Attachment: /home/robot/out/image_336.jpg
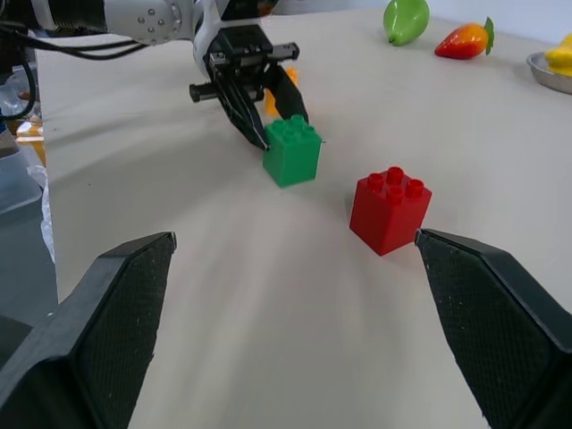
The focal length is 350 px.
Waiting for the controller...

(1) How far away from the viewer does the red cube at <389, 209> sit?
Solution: It's 19.6 centimetres away.
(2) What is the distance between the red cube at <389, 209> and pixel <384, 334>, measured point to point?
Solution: They're about 6.7 centimetres apart.
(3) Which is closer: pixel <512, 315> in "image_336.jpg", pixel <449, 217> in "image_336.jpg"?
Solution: Pixel <512, 315> in "image_336.jpg" is closer to the camera.
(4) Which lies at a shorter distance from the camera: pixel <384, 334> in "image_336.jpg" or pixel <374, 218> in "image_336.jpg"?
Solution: Going with pixel <384, 334> in "image_336.jpg".
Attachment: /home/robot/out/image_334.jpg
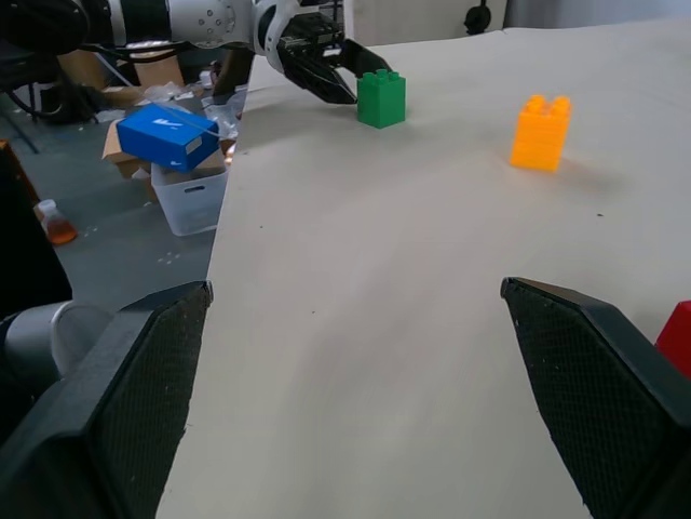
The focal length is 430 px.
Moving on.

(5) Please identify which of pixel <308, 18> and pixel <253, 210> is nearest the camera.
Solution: The nearer one is pixel <253, 210>.
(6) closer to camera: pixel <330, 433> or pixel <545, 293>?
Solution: Should be pixel <545, 293>.
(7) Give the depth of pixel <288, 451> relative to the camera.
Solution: 14.6 centimetres, roughly.
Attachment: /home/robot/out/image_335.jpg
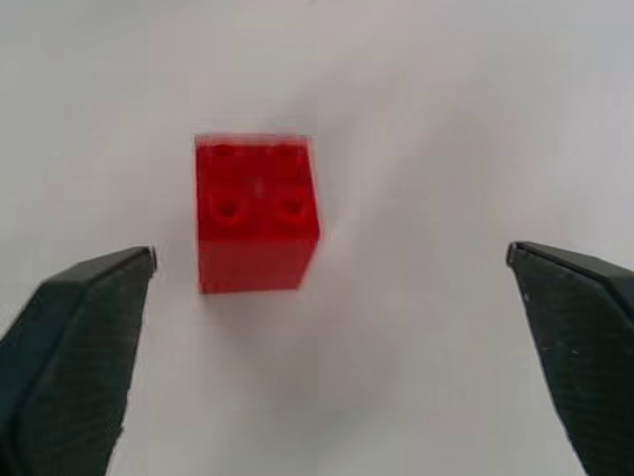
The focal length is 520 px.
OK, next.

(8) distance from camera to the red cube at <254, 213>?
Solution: The camera is 13.6 centimetres from the red cube at <254, 213>.
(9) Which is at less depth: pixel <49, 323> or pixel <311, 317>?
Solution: I'd say pixel <49, 323>.
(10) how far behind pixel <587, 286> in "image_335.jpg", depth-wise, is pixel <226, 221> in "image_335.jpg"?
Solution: Close to 5.3 centimetres.
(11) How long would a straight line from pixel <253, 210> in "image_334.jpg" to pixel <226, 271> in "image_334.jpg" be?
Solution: My estimate is 6.3 centimetres.
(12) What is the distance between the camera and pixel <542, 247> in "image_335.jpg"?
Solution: Roughly 9.8 centimetres.
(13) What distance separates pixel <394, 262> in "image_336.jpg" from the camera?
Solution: Maybe 21.0 centimetres.
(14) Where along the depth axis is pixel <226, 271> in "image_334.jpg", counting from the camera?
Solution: Approximately 23.1 centimetres.
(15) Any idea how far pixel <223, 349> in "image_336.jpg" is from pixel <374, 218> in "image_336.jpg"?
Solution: Around 11.2 centimetres.
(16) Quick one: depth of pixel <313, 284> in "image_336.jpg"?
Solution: Approximately 19.7 centimetres.
